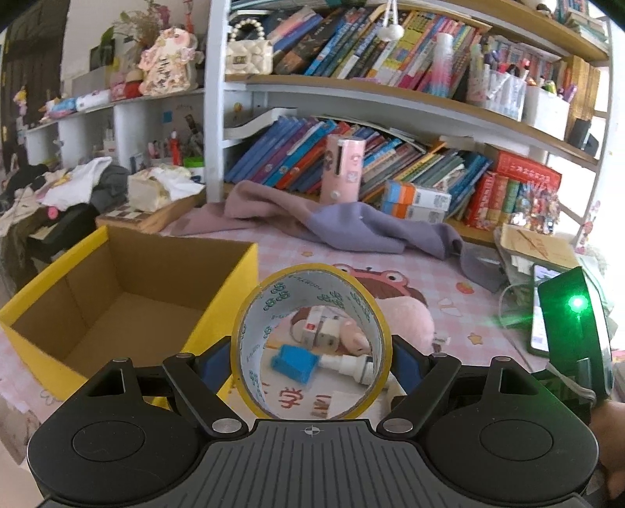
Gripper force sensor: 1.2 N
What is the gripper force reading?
The gripper force reading is 1.2 N.

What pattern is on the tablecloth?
It has a pink and white checked pattern with cartoon prints.

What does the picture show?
A gripper holds a roll of tape over a cluttered table with an open box, in front of shelves full of books.

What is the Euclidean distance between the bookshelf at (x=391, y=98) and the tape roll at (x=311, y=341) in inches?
21.4 inches.

